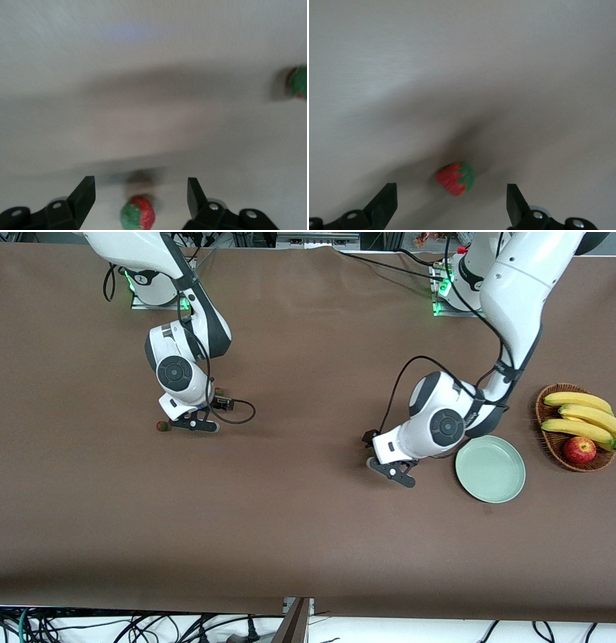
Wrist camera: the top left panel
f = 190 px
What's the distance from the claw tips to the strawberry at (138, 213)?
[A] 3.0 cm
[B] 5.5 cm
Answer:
[A] 3.0 cm
